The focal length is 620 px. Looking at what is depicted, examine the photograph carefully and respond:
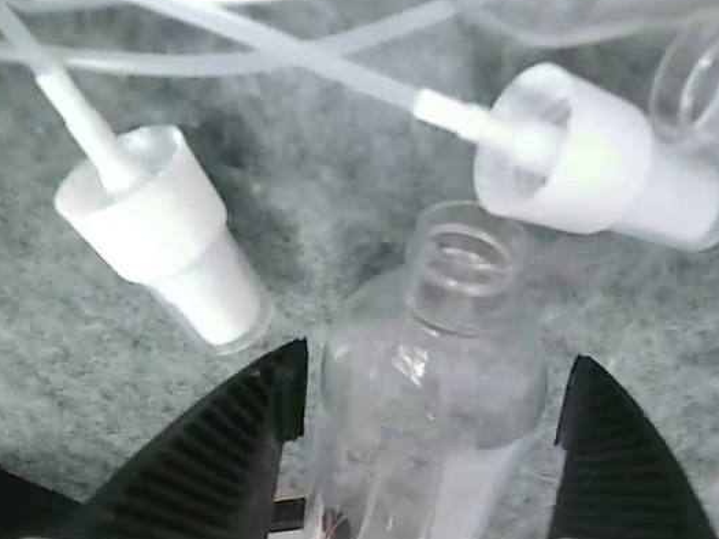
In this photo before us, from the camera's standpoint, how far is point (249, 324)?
12.6 centimetres

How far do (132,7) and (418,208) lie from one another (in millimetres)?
62

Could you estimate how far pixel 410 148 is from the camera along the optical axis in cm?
11.6

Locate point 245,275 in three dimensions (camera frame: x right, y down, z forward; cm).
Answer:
(-2.2, 0.1, 12.1)

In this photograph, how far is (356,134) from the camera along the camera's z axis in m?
0.11

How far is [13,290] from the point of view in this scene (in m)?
0.14

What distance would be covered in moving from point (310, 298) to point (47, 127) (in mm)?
61

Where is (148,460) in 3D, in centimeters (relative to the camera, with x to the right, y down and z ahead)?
(-3.2, 2.9, 9.6)

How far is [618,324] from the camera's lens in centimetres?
13.9

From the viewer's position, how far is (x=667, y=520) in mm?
84

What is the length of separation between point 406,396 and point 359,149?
0.162 feet

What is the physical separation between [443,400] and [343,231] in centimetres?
4.0

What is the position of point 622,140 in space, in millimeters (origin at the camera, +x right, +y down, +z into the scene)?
(41, -20, 96)

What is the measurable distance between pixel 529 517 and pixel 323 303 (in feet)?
0.33

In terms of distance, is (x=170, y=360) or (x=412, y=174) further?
(x=170, y=360)

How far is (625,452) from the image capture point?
0.10 m

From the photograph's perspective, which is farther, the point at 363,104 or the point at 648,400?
the point at 648,400

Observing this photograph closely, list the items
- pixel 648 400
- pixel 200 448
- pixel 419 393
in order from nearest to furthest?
1. pixel 200 448
2. pixel 419 393
3. pixel 648 400

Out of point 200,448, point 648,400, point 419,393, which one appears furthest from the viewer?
point 648,400

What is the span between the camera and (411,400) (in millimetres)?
124

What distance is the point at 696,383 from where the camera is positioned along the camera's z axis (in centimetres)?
14.9

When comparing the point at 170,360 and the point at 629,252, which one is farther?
the point at 170,360

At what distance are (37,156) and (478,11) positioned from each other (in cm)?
8.7
